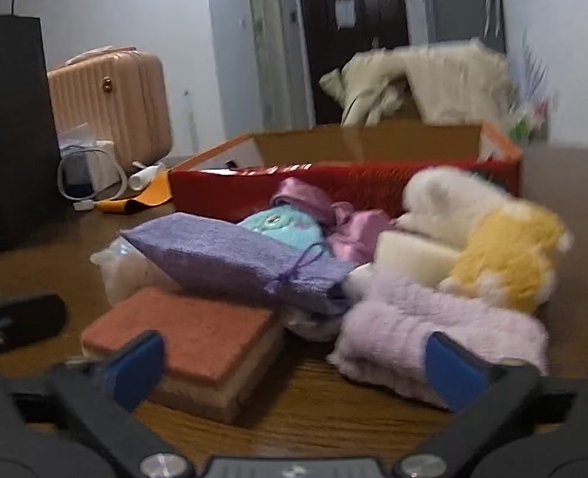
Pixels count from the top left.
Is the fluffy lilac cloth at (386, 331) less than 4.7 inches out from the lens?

No.

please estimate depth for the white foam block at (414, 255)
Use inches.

10.3 inches from the camera.

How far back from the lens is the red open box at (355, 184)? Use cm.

Close to 37.6 centimetres.

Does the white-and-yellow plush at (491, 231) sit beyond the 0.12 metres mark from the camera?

Yes.

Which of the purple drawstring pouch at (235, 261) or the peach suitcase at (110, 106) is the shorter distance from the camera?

I'd say the purple drawstring pouch.

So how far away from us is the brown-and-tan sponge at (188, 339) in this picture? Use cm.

That's 21.5 centimetres.

